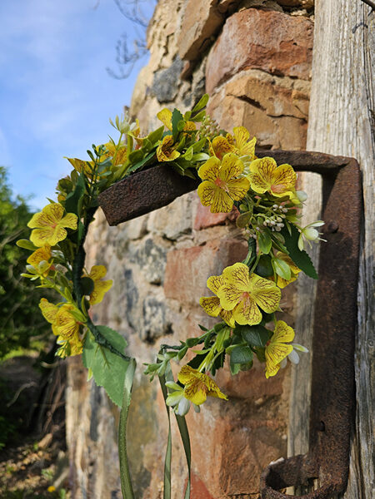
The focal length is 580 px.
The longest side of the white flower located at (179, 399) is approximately 2.8 centimeters.
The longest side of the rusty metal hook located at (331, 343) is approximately 29.4 centimeters.
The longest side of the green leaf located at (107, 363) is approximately 7.1 centimeters.
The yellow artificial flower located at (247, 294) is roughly 4.4 centimeters across.
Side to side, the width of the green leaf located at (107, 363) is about 3.7 centimeters.
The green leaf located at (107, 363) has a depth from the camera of 50.2 centimeters.
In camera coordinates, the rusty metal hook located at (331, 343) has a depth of 49.8 centimeters.
